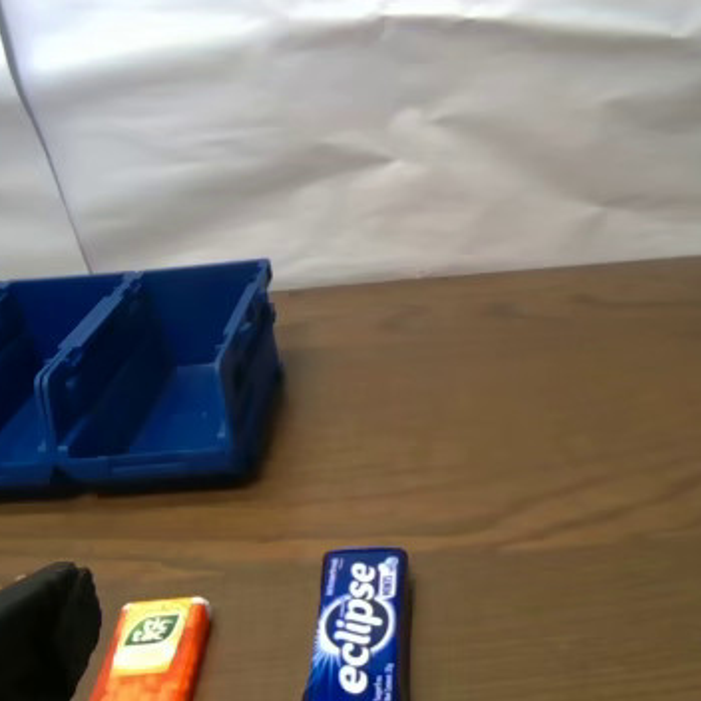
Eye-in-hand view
- Viewed in portrait after a clockwise quarter-turn, does the orange box at (144, 688) lie toward the top or bottom?
- top
- Tapping the orange box at (144, 688) on its left edge sends it which way, toward the centre or away from the centre of the image?
- toward the centre
